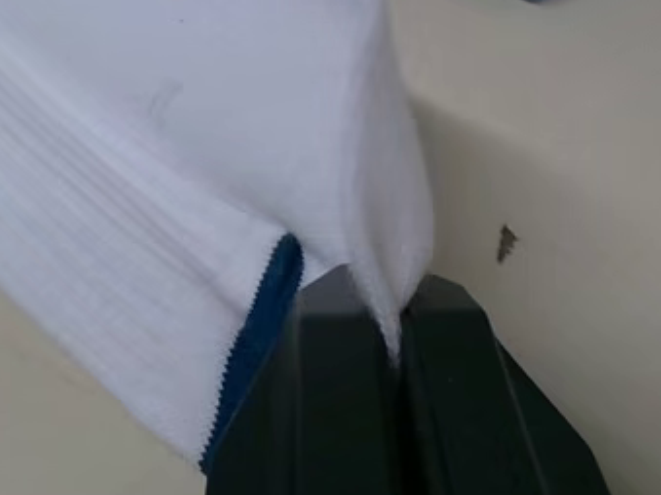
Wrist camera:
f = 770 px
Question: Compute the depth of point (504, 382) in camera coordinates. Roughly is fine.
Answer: 7 cm

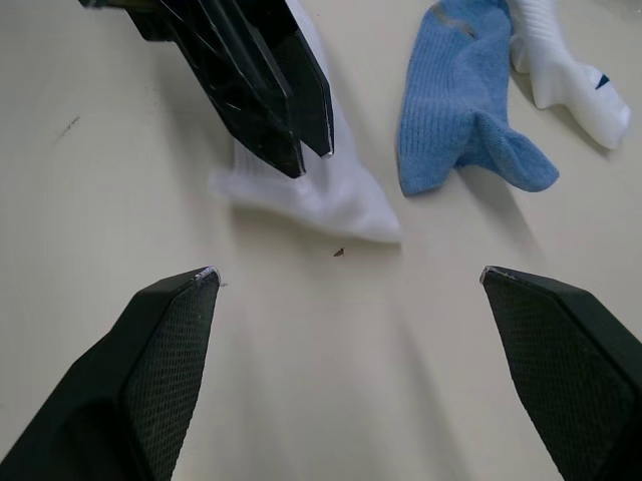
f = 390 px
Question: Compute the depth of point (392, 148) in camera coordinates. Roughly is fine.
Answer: 24 cm

